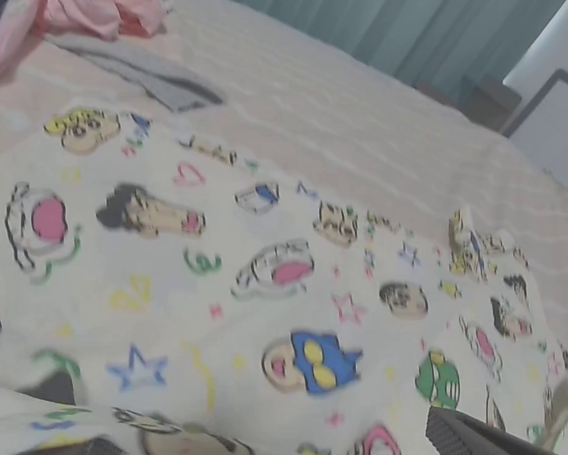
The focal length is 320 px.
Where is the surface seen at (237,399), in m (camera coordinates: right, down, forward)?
(-0.020, 0.071, 0.119)

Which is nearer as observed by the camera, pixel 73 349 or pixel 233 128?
pixel 73 349

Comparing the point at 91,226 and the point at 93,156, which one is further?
the point at 93,156

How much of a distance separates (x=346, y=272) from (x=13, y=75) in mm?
343

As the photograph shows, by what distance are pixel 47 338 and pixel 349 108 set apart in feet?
1.773

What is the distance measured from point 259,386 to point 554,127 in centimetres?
140.8

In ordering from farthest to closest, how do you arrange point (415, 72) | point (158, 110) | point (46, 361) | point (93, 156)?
point (415, 72) → point (158, 110) → point (93, 156) → point (46, 361)

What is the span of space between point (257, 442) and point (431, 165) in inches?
21.13

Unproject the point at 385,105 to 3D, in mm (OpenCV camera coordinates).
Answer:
(231, -279, 687)

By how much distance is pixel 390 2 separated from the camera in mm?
1144

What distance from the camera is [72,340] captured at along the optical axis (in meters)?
0.112

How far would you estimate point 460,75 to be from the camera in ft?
4.557

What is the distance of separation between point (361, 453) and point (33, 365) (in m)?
0.153

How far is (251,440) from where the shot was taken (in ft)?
0.356

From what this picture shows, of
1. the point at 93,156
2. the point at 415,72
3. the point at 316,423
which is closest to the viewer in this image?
the point at 316,423

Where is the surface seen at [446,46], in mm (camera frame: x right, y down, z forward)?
(761, -865, 1301)

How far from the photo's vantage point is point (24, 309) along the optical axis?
4.37 inches

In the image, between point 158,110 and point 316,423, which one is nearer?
point 316,423

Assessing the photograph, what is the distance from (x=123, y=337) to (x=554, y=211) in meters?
0.744

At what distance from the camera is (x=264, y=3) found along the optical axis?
3.862ft

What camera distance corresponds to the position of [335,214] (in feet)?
0.848

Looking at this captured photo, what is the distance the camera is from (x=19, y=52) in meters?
0.249

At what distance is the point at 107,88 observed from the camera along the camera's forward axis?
0.860 feet
